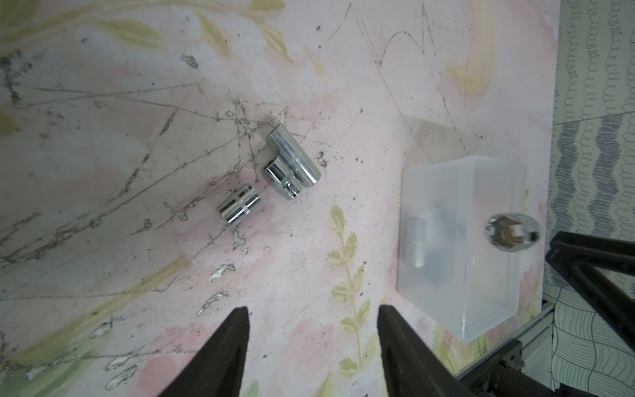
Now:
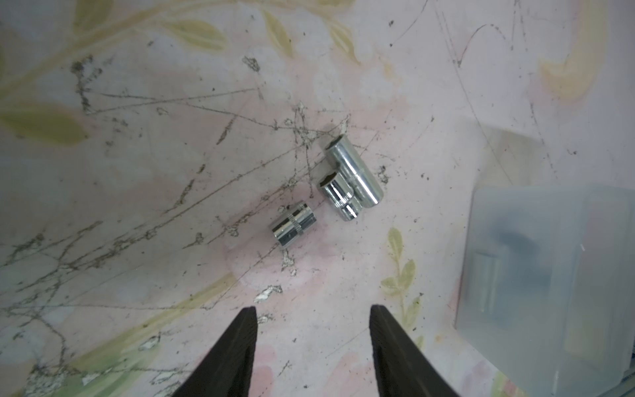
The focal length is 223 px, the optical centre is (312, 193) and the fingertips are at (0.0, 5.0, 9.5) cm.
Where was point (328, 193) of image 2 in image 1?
[272, 177]
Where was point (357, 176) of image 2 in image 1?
[296, 160]
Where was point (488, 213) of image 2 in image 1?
[415, 189]
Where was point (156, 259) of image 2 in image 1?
[103, 246]
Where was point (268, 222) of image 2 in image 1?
[216, 205]
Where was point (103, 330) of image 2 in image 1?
[47, 321]
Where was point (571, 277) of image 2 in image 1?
[468, 232]
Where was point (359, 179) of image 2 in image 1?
[297, 162]
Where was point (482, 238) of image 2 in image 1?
[413, 211]
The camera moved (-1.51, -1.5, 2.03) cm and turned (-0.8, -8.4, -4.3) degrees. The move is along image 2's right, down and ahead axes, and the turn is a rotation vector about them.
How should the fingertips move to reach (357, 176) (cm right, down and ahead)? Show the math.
In image 1: (296, 160)
Lens distortion: small
Corrected for the turn = (296, 160) rotated by (0.8, 8.4, 4.3) degrees = (331, 157)
Parallax in x = 331 - 357 = -26 px
Pixels from centre = 331 - 312 = 19 px
Depth = (focal length · move right - pixels from centre · move ahead) / parallax = (223 · (-1.51) - 19 · 2.03) / (-26) = (-336.73 - 38.57) / (-26) = -375.3 / (-26) = 14.4 cm
Right of the camera = (x - centre x) · depth / focal length = (357 - 312) · 14.4 / 223 = 2.9 cm
Down from the camera = (y - centre y) · depth / focal length = (176 - 193) · 14.4 / 223 = -1.1 cm
Offset = (right, down, depth) - fingertips = (2.9, -1.1, 14.4) - (0.0, 5.0, 9.5) = (2.9, -6.1, 4.9) cm
Would closing now pinch that exact spot? no
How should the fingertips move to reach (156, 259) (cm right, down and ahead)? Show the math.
In image 1: (103, 246)
Lens distortion: small
Corrected for the turn = (103, 246) rotated by (0.8, 8.4, 4.3) degrees = (155, 224)
Parallax in y = 224 - 259 = -35 px
Pixels from centre = 224 - 193 = 31 px
Depth = (focal length · move down - pixels from centre · move ahead) / parallax = (223 · (-1.5) - 31 · 2.03) / (-35) = (-334.5 - 62.93) / (-35) = -397.43 / (-35) = 11.4 cm
Right of the camera ≈ -8.0 cm
Down from the camera ≈ 3.1 cm
Offset = (right, down, depth) - fingertips = (-8.0, 3.1, 11.4) - (0.0, 5.0, 9.5) = (-8.0, -1.9, 1.9) cm
Would closing now pinch that exact spot? no
